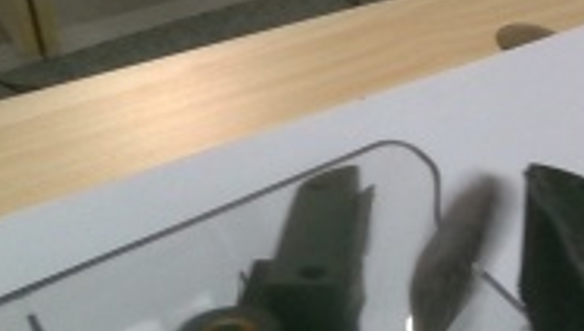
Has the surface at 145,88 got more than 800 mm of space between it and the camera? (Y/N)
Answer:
N
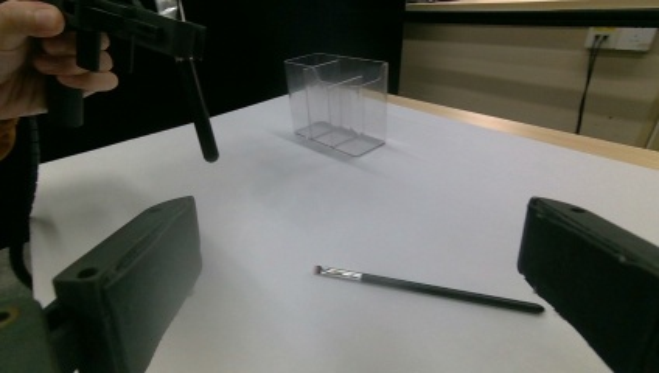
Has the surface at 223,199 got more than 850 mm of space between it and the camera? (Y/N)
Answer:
N
